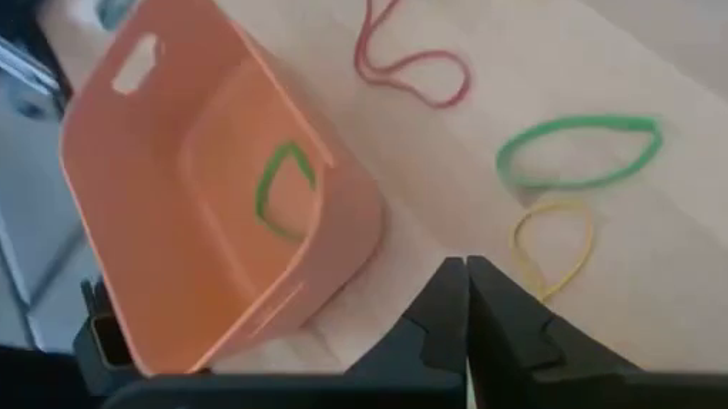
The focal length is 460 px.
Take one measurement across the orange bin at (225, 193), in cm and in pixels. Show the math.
Physical size ≈ 14.5 cm
Edge pixels: (100, 261), (298, 97)
Size in pixels = sqrt((298 - 100)^2 + (261 - 97)^2) = 257 px
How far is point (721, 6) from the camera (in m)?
0.20
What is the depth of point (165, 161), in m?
0.34
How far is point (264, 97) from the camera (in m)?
0.32
